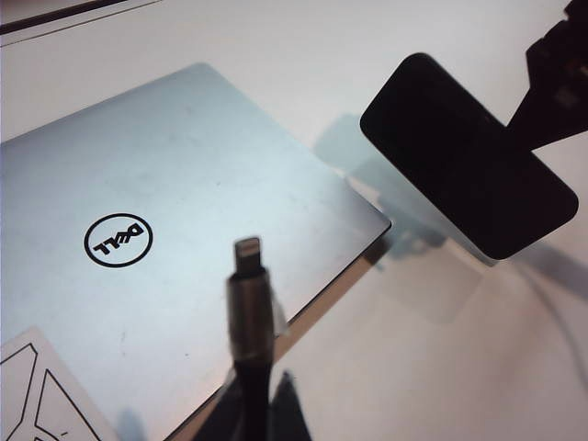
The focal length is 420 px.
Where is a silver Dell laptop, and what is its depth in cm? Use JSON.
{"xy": [131, 195], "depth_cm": 28.8}
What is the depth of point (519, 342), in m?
0.307
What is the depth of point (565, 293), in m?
0.341
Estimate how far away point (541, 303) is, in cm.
33.0
